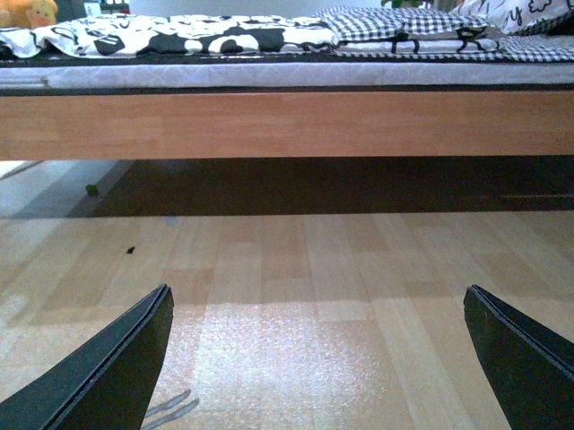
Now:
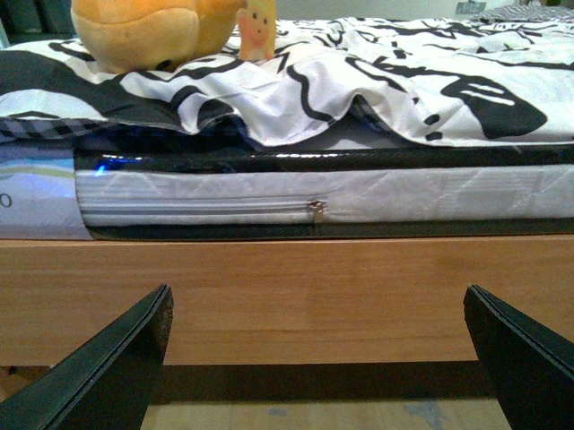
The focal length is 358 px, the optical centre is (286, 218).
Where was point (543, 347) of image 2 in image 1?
on the gripper
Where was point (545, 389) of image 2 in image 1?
on the gripper
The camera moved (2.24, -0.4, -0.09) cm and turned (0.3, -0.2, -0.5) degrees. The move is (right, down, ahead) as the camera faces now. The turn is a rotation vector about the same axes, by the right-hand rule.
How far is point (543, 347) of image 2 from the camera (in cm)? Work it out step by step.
Match in image 1: it moves with the camera, so can't triangulate
Estimated depth ≈ 7.4 cm
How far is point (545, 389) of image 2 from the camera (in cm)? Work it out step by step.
Match in image 1: it moves with the camera, so can't triangulate
Estimated depth ≈ 7.2 cm
